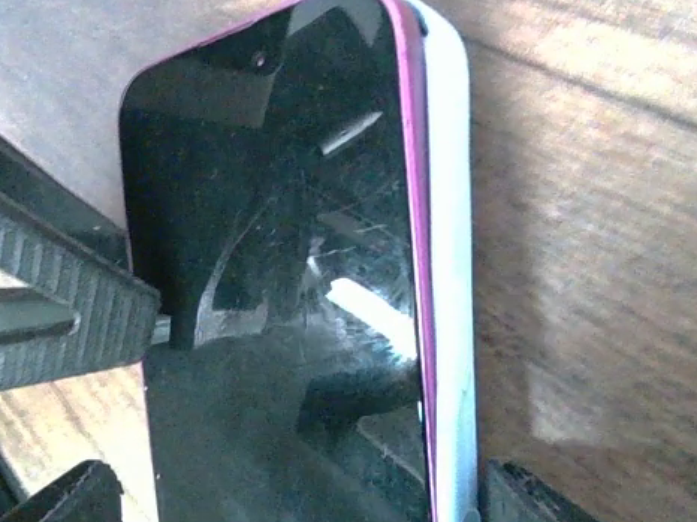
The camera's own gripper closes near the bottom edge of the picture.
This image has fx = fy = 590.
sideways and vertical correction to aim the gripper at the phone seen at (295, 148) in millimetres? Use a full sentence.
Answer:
Centering the claw on the phone seen at (295, 148) means moving it 1 millimeter to the left and 51 millimeters up.
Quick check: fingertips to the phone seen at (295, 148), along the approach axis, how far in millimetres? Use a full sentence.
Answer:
Ignoring sideways offset, the phone seen at (295, 148) is ahead of the fingertips along the tool axis by 28 millimeters.
